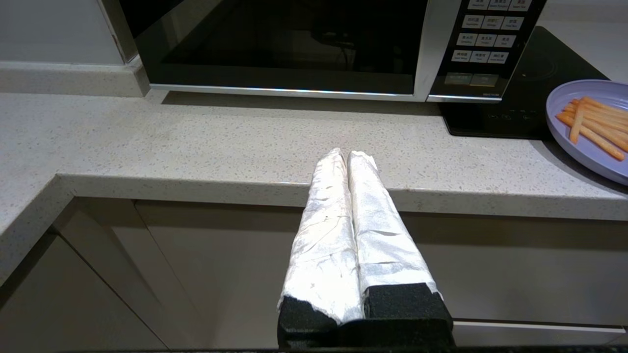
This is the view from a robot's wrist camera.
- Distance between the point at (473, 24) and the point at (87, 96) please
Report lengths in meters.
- The estimated distance from the point at (87, 96) to the point at (473, 24) is 0.527 meters.
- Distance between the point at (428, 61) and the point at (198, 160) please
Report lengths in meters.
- The estimated distance from the point at (198, 160) to the point at (428, 61) is 0.295 meters.
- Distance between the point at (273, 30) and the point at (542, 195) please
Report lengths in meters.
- The estimated distance from the point at (542, 195) to the point at (273, 30) is 0.356 meters.
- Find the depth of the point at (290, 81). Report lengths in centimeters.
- The estimated depth of the point at (290, 81) from the camera is 41.6 centimeters.
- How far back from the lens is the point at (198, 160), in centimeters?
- The point at (198, 160) lies at roughly 37.3 centimeters from the camera.
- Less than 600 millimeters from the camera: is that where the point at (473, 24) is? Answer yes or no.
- yes
